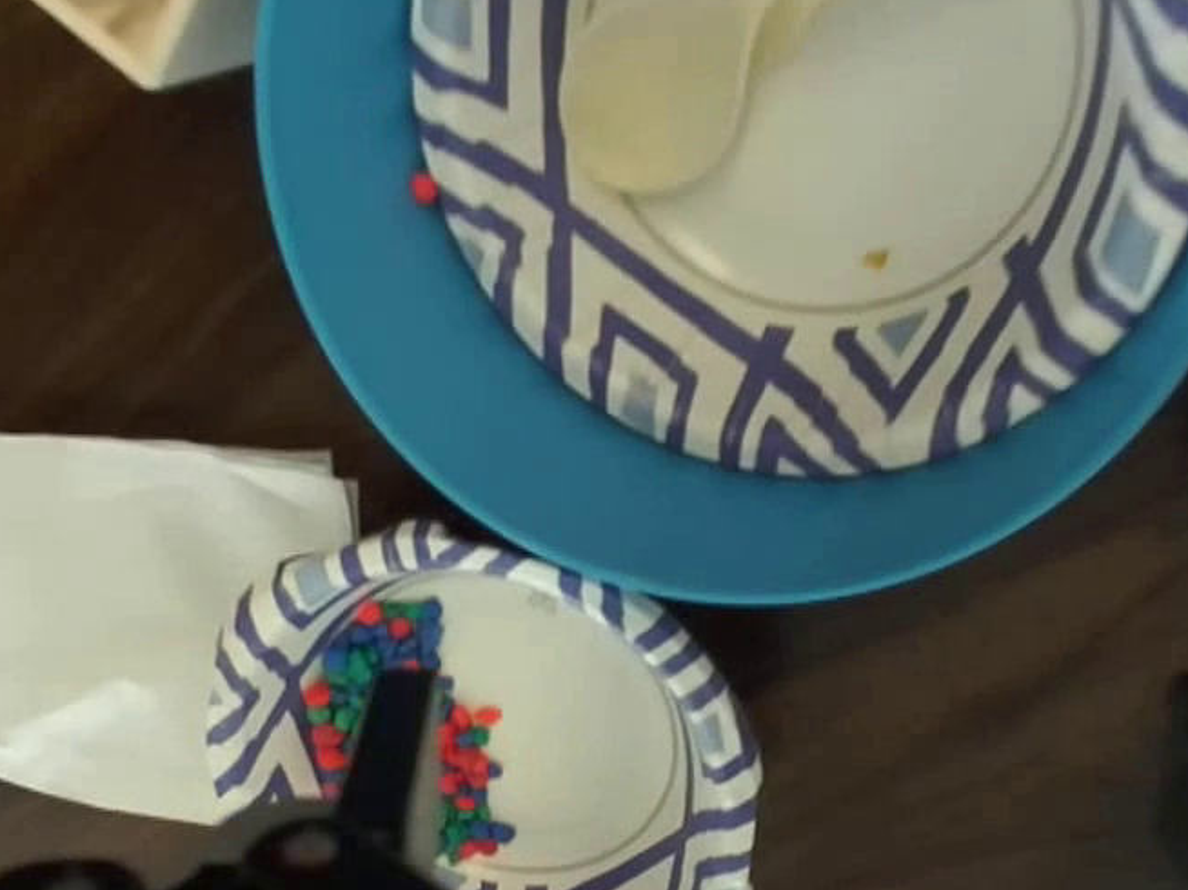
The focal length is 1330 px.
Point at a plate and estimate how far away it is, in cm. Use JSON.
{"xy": [827, 313], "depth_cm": 26.1}
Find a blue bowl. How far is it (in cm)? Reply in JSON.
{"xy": [689, 531], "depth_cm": 27.1}
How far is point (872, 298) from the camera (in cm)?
25.6
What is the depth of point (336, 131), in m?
0.263
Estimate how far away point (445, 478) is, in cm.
26.6
